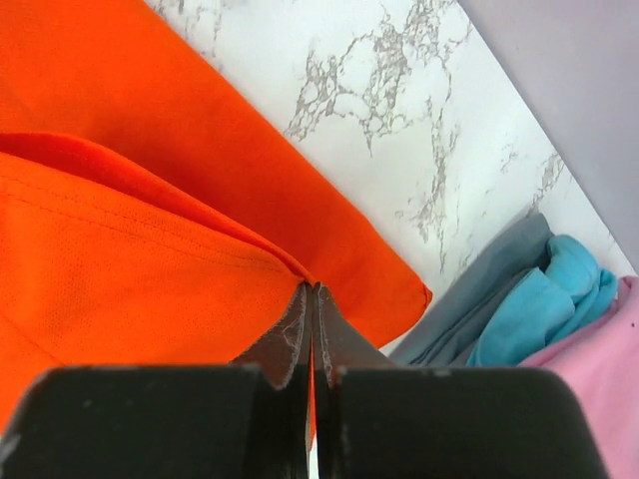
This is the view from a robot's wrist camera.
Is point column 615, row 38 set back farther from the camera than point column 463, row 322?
Nope

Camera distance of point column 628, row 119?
Around 0.235 m

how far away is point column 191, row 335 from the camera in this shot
Around 0.178 m

